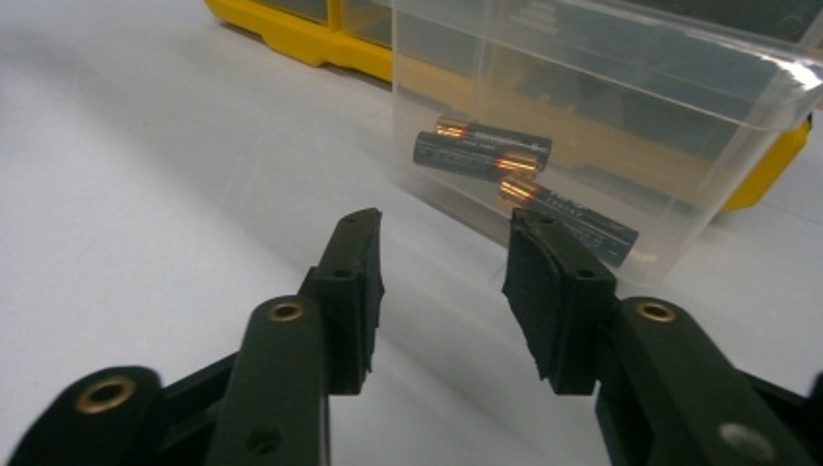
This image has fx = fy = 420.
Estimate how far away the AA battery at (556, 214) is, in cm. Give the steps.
Actual span ≈ 4.8 cm
Opposite edges: (501, 187), (630, 251)
Apparent span = sqrt((630 - 501)^2 + (251 - 187)^2) = 144 px
Depth = focal length * actual span / apparent span = 420 * 4.8 / 144 = 14.0 cm
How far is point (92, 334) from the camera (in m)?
0.142
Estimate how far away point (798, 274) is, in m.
0.180
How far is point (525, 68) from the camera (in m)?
0.122
